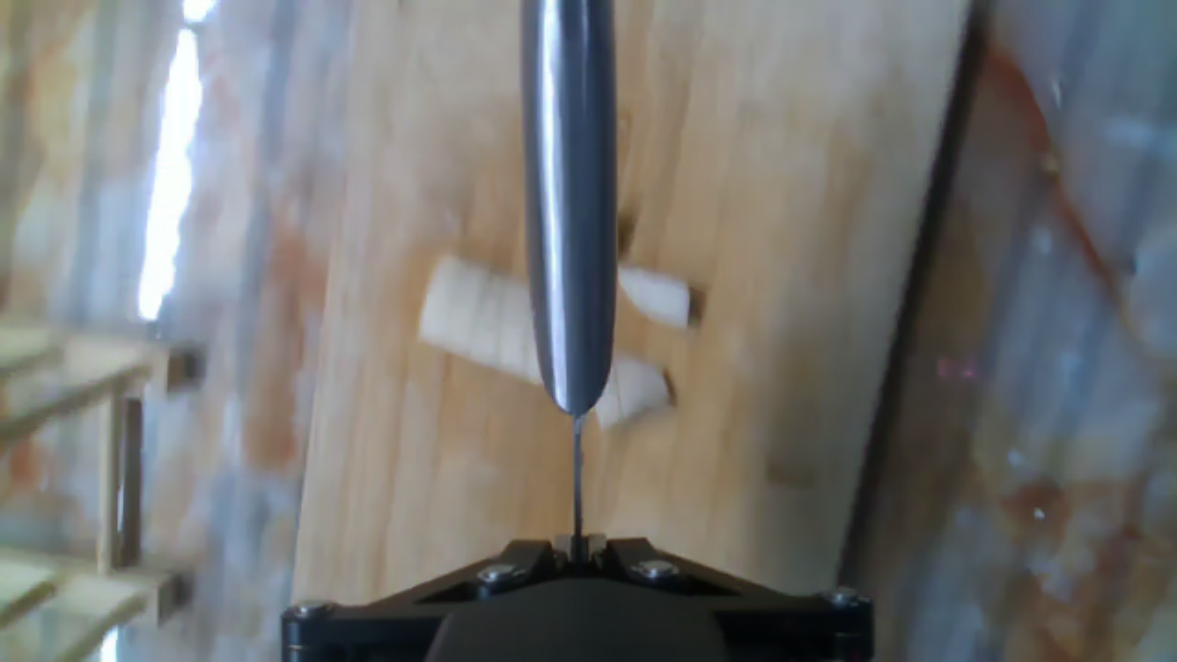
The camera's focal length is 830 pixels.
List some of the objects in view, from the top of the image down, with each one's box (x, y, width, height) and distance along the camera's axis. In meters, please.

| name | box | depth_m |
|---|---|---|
| wooden cutting board | [294, 0, 670, 601] | 0.326 |
| white food piece | [419, 256, 250, 172] | 0.332 |
| white food piece | [618, 267, 72, 62] | 0.334 |
| wooden rack | [0, 318, 199, 344] | 0.381 |

